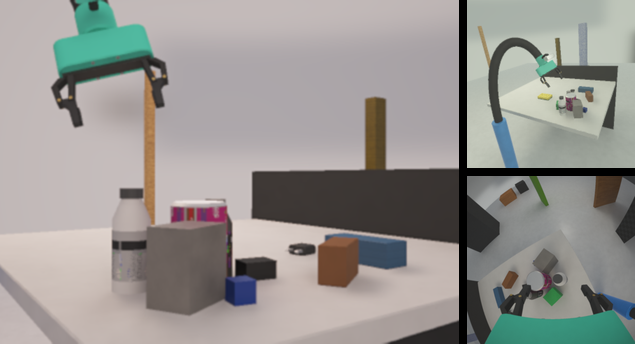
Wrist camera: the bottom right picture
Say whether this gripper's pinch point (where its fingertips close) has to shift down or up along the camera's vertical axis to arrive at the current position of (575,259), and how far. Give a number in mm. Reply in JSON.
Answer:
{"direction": "up", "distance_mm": 54}

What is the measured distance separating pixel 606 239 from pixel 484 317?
5.308 feet

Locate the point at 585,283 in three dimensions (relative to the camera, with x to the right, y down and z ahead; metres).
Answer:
(0.154, 0.106, 0.332)

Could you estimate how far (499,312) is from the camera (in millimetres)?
402

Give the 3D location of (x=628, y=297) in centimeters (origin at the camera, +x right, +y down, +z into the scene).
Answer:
(99.9, 48.1, 64.0)

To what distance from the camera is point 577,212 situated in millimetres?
1143

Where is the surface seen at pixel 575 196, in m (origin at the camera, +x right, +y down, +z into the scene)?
(0.512, -1.303, 1.271)

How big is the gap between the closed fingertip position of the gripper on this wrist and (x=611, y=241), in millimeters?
1143

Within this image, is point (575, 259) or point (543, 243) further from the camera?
point (543, 243)

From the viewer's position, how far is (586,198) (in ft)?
3.911

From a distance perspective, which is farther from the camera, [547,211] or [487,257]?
[487,257]

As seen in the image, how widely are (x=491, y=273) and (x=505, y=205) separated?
247.2 cm

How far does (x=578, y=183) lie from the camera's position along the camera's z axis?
4.627ft

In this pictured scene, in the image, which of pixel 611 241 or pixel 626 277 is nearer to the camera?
pixel 626 277

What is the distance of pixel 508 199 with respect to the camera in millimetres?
1770

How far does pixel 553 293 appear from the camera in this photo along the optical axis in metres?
0.314

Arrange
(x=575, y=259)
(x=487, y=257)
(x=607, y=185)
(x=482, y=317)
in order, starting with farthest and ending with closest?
(x=487, y=257), (x=607, y=185), (x=482, y=317), (x=575, y=259)

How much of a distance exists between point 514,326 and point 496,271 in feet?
1.872

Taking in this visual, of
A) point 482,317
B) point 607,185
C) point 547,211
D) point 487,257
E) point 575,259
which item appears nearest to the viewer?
point 575,259

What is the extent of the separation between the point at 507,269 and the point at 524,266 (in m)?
0.134

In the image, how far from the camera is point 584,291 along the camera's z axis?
128 millimetres

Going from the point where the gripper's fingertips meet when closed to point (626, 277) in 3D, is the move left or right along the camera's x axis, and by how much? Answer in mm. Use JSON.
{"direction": "right", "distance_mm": 961}

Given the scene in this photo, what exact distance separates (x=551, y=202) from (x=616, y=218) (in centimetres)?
125.5

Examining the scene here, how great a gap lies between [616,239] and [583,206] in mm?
792

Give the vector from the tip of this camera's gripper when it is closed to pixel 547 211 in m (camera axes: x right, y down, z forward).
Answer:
(-0.073, -0.932, 1.168)

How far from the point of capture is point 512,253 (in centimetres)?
126.1

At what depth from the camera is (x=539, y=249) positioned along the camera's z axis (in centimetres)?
43.7
